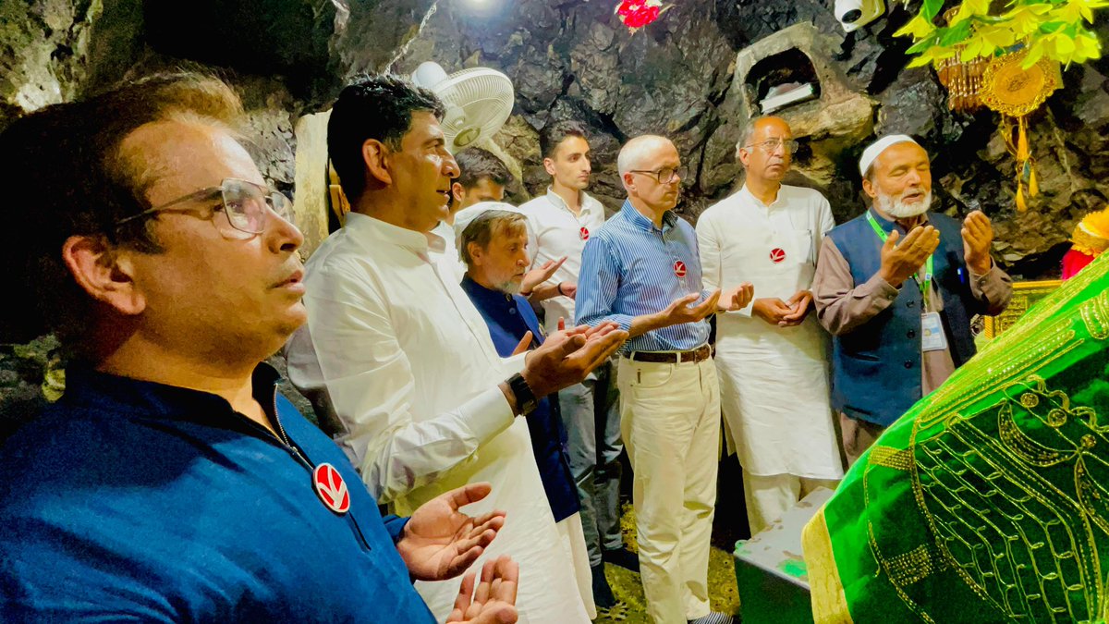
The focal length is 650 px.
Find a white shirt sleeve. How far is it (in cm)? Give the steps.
Position in the image: (382, 390)
Edge pixels: (304, 299), (450, 468)
Size in the image = √((450 - 304)² + (468 - 299)²) = 223 px
Real size ≈ 30.8 cm
Depth = focal length × real size / size in the image = 650 × 30.8 / 223 = 89.8 cm
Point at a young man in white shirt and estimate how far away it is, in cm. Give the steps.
Position in the image: (428, 347)
Edge pixels: (339, 98), (521, 617)
Size in the image = √((521 - 339)² + (617 - 98)²) = 550 px
Real size ≈ 81.1 cm
Depth = focal length × real size / size in the image = 650 × 81.1 / 550 = 95.8 cm
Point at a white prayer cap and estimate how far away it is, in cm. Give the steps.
Position in the image: (477, 213)
Edge pixels: (455, 224), (517, 208)
Size in the image = √((517 - 455)² + (224 - 208)²) = 64 px
Real size ≈ 18.7 cm
Depth = focal length × real size / size in the image = 650 × 18.7 / 64 = 189.9 cm
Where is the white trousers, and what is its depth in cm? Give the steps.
Position in the image: (578, 558)
Edge pixels: (567, 515), (593, 618)
Size in the image = √((593 - 567)² + (618 - 515)²) = 106 px
Real size ≈ 21.0 cm
Depth = focal length × real size / size in the image = 650 × 21.0 / 106 = 128.8 cm
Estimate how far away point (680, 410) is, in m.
1.645
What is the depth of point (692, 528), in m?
1.698
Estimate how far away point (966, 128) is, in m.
2.377
